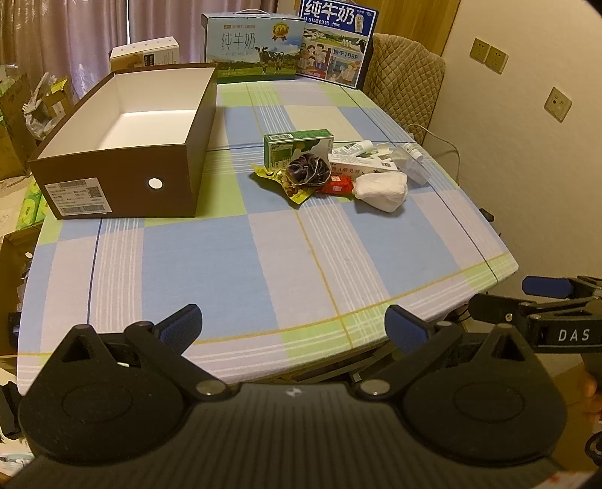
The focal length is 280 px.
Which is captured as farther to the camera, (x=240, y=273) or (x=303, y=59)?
(x=303, y=59)

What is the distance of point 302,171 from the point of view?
15.44 inches

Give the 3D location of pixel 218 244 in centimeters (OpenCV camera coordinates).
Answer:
(-9.4, 0.8, 33.5)

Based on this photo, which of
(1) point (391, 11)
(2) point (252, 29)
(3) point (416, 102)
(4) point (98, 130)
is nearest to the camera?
(4) point (98, 130)

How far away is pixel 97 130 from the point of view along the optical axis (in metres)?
0.411

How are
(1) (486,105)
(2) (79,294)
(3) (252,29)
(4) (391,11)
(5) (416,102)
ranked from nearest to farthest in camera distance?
(2) (79,294), (3) (252,29), (4) (391,11), (1) (486,105), (5) (416,102)

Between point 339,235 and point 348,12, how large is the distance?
2.155 ft

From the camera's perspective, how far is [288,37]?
60.9 centimetres

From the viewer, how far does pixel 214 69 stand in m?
0.440

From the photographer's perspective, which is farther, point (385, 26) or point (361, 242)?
point (385, 26)

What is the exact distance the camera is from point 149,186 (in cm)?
30.2

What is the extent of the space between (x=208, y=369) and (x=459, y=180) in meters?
1.114

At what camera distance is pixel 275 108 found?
592mm

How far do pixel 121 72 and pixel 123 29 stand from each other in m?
1.039

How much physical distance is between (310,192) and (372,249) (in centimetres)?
12.6

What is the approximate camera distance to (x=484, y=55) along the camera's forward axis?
2.221 ft

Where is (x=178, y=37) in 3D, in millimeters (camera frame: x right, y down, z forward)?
(-638, -1103, 1147)

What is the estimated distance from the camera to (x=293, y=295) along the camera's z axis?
0.306 meters

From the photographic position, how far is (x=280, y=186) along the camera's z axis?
422 millimetres

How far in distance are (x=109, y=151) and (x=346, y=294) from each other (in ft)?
1.049

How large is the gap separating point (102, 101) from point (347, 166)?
0.486 meters

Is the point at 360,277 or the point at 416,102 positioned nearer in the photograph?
the point at 360,277

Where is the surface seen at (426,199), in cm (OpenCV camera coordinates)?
(23.7, -6.8, 46.0)
